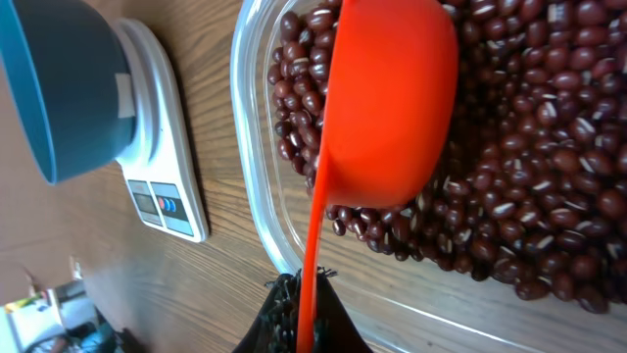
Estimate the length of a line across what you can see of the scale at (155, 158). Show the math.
Real span ~ 21.3 cm
Opposite edges: (123, 18), (171, 234)
Span in the image = sqrt((171 - 123)**2 + (234 - 18)**2) = 221 px
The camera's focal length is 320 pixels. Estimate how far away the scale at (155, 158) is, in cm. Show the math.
Distance from the camera = focal length * real span / span in the image = 320 * 21.3 / 221 = 30.8 cm
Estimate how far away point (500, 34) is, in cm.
9.7
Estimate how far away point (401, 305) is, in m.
0.176
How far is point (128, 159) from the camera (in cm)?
30.4
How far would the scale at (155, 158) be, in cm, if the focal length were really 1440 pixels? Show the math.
Distance from the camera = focal length * real span / span in the image = 1440 * 21.3 / 221 = 138.8 cm
